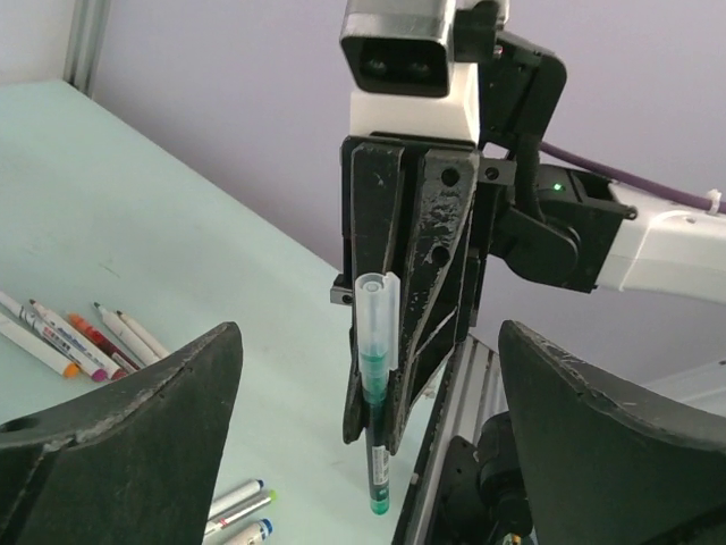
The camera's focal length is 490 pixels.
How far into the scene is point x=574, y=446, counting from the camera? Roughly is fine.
The camera is 91 millimeters from point x=574, y=446.
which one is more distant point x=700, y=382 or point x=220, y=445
point x=700, y=382
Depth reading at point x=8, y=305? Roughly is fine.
Its depth is about 431 millimeters.
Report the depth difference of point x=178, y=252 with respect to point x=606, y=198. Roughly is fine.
288 millimeters farther.
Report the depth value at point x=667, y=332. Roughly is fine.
Depth: 659 millimeters.
